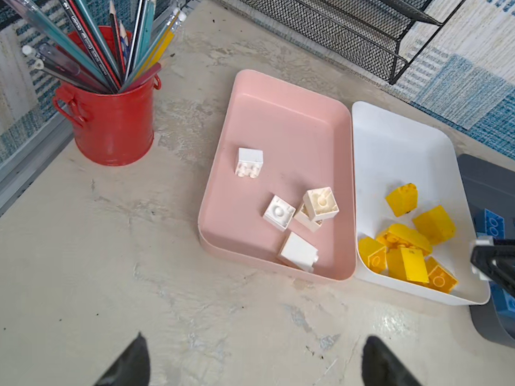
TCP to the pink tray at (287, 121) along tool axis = 0.41 meters.
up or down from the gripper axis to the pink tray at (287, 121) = Down.
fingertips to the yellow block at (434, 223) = 0.42 meters.
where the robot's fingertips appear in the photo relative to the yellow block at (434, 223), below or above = Below.
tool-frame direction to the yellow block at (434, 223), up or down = Down.
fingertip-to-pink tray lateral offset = 0.06 meters to the right.
